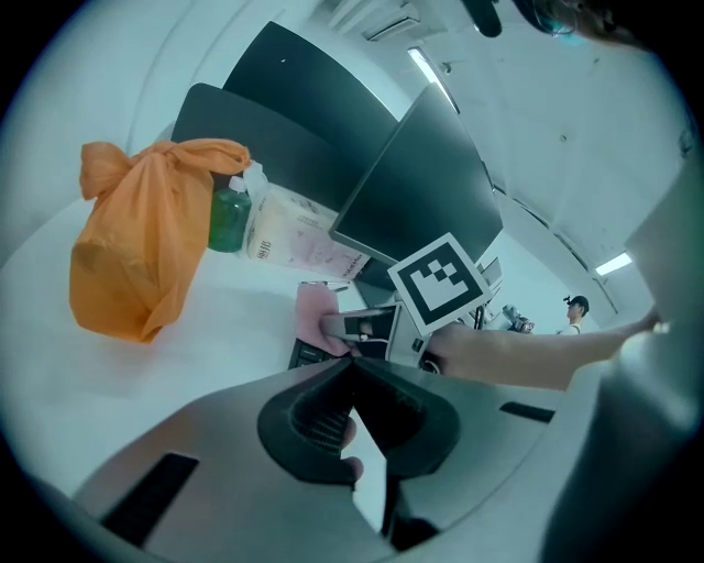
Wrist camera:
Question: Determine the additional camera distance of the cloth at pixel (314, 316) over the surface at (378, 377). I need it in inches.
Answer: Roughly 5.3 inches.

Question: Does the surface at (282, 145) or the surface at (425, 275) sit farther from the camera?
Answer: The surface at (282, 145).

Question: How far is the surface at (311, 196) from me, looking through this camera (inches)?
Answer: Roughly 13.1 inches.

Question: what depth is the surface at (210, 190) at
I need it in inches.
Answer: Roughly 7.6 inches.

